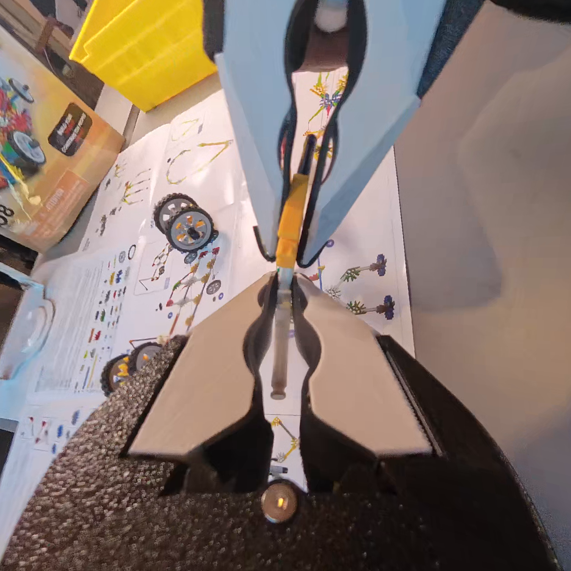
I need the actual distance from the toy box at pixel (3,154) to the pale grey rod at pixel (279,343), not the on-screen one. 19.9 in
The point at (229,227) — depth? 11.8 in
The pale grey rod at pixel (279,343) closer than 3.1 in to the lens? No
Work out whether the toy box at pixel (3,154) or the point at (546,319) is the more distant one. The toy box at pixel (3,154)
